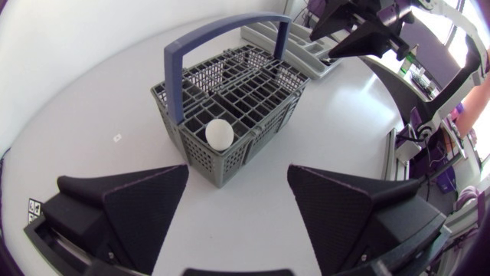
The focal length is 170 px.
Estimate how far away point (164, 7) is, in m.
0.533
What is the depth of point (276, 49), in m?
0.286
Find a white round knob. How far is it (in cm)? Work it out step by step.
Position in the image: (220, 134)
Edges: (205, 135), (233, 135)
Size in the image = 233 − 205 = 28 px
True size ≈ 2.8 cm
Distance from the camera = focal length × true size ÷ size in the image = 170 × 2.8 ÷ 28 = 17.0 cm
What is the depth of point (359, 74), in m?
0.580
